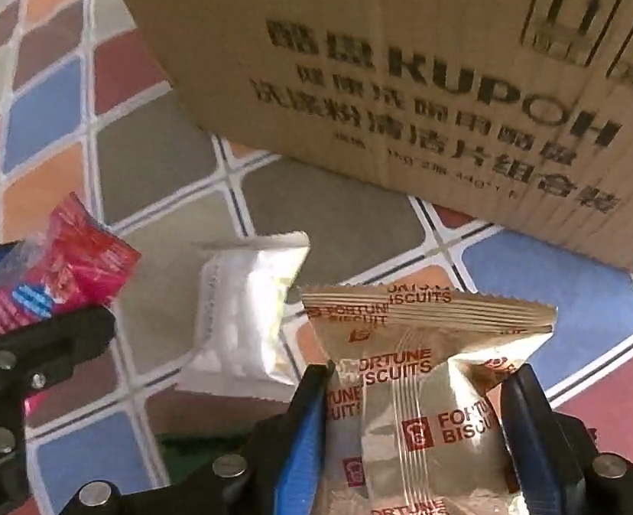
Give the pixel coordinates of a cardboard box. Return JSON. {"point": [487, 29]}
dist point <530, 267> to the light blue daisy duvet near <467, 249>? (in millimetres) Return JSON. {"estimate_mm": null}
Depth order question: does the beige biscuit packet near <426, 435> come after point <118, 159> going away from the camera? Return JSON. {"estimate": false}
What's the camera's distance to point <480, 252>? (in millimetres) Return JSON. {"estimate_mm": 184}
